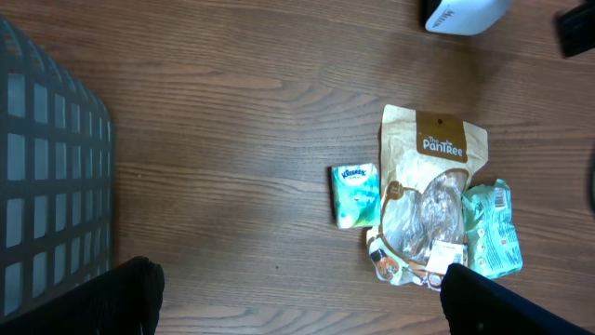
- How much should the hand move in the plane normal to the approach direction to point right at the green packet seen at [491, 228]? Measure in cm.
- 25.2cm to the right, 17.2cm down
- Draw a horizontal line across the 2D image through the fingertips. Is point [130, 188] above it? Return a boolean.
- True
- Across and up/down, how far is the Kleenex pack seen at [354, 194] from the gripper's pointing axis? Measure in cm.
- 6.6cm to the right, 11.3cm down
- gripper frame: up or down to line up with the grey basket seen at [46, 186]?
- Down
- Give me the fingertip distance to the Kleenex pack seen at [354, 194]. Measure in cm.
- Around 27.3cm
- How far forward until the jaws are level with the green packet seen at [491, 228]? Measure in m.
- Around 0.249m
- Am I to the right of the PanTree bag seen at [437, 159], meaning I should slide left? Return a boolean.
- False
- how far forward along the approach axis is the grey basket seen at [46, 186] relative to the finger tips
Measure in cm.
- Around 9.5cm
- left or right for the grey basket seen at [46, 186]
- Left
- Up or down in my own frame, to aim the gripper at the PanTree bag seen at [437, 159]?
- Down
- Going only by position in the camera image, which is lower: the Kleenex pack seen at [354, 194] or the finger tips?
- The finger tips
